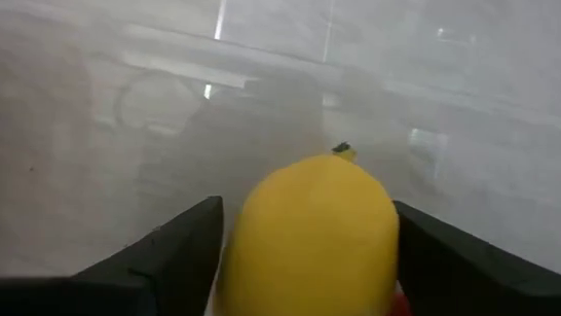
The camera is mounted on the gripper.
Quick check: how far is point (335, 273) from the yellow fruit @ (314, 237)? (Unit: mm) 10 millimeters.
How do point (335, 273) and point (126, 55) compare, which is closer to the camera? Point (335, 273).
What is the Euclidean distance between point (511, 113) and point (59, 59)? (Unit: mm) 169 millimeters.
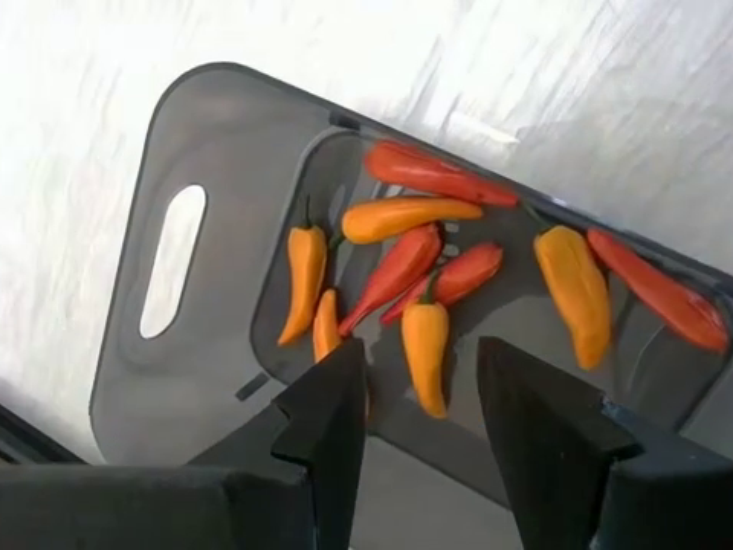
Quick check: how far is the dark grey tray @ (185, 168) from point (275, 162)? (Unit: mm) 45 millimeters.
How do point (275, 162) and point (333, 399) compare, which is closer to the camera? Point (333, 399).
What is the Euclidean distance between point (147, 396) and point (150, 246)? (Unit: mm) 81 millimeters.
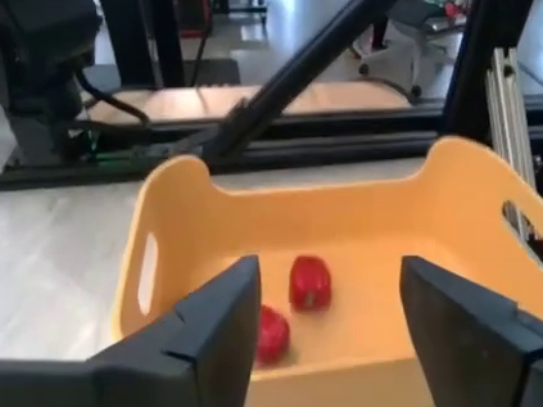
Quick check: how far is the yellow basket @ (369, 252) from point (111, 177)? (Unit: mm) 219 millimeters.
How do the yellow basket @ (369, 252) and point (111, 177) compare, which is closer to the camera? The yellow basket @ (369, 252).
What is the Euclidean distance between point (248, 40) and point (402, 355)? (Unit: mm) 2438 millimeters.
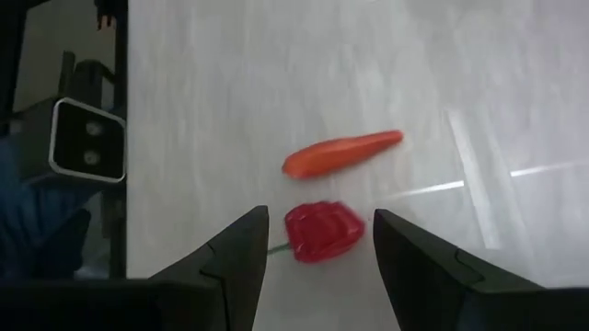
Quick check: how far is point (312, 218) from the orange chili @ (342, 153)? (Unit: mm) 35 millimeters.
What is the Euclidean distance between point (163, 235) and point (335, 111)? (Unit: mm) 121 millimeters.
